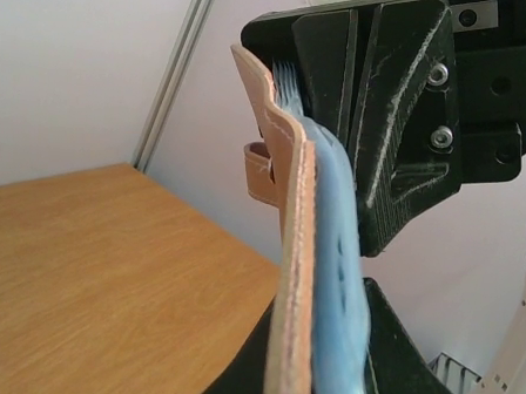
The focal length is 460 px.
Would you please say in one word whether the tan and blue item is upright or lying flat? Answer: Upright
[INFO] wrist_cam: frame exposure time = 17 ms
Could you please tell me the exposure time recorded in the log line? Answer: The recorded exposure time is 17 ms.
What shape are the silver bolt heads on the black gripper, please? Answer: The silver bolt heads are round.
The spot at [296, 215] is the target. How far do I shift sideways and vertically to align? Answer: 0.5 centimeters left / 2.8 centimeters up.
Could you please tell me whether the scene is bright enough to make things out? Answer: Yes, the scene is lit well enough to make things out clearly.
